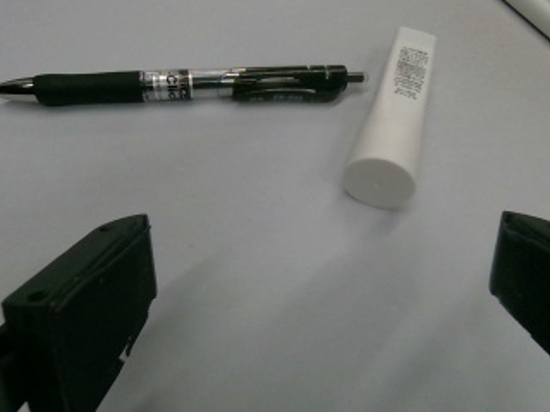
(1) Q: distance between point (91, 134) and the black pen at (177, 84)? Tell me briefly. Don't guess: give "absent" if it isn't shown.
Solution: distance from point (91, 134) to the black pen at (177, 84) is roughly 3.8 centimeters
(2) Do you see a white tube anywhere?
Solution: Yes.
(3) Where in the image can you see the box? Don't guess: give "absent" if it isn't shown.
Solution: absent
